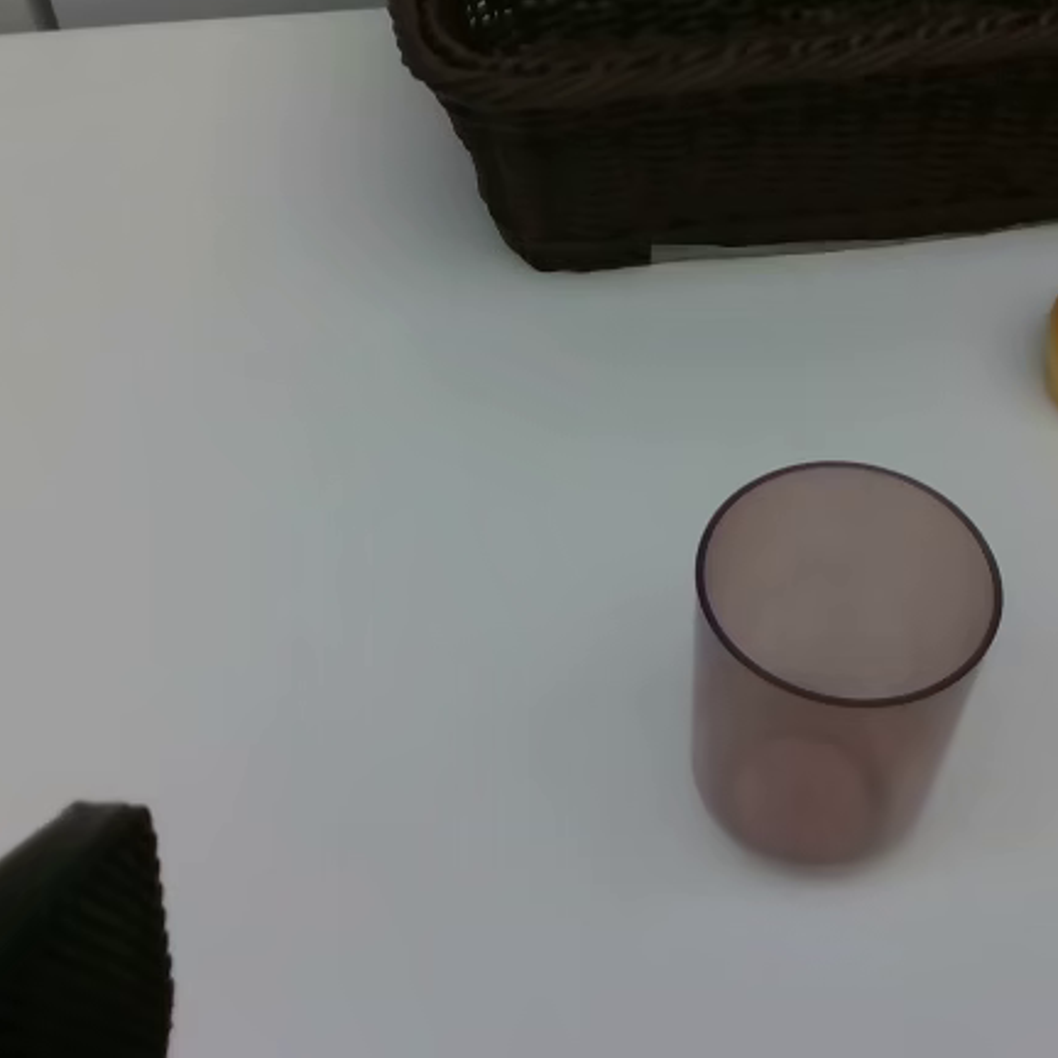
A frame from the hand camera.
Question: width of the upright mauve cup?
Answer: Just about 6.4 centimetres.

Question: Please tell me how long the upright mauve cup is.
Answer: I'd put the upright mauve cup at 10.3 centimetres.

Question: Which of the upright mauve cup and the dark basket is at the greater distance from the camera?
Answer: The dark basket is the more distant one.

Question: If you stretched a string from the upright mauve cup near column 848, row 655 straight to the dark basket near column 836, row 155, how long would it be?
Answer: Roughly 18.8 centimetres in a straight line.

